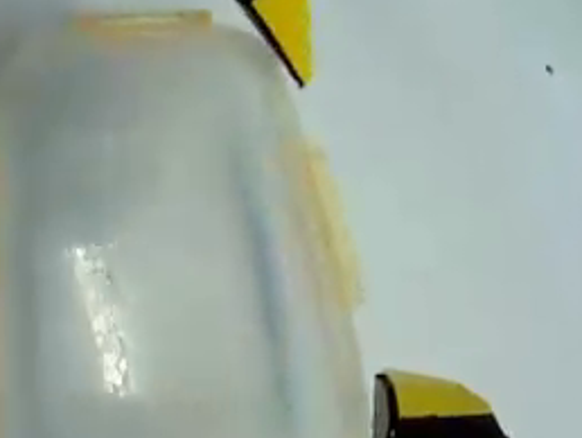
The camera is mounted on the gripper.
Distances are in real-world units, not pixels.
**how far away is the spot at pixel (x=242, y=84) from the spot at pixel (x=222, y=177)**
61 mm

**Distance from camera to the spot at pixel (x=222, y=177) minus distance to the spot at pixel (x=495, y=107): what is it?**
-101 mm

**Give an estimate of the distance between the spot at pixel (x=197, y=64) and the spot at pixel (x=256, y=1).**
110 mm

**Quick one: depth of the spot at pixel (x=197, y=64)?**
253 mm

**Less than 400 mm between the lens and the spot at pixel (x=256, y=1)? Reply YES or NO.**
YES

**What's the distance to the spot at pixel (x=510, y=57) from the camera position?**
370 mm

